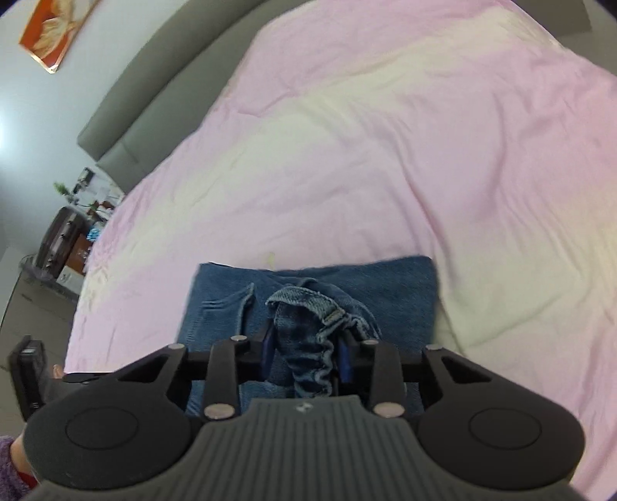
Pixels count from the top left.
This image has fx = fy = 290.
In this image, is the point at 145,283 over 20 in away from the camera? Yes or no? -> yes
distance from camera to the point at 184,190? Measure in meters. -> roughly 0.761 m
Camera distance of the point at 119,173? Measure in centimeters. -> roughly 139.1 cm
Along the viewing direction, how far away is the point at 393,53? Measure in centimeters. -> roughly 47.1 cm
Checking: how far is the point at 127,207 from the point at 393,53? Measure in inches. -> roughly 44.4 in
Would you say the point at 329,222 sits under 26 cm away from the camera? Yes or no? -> no
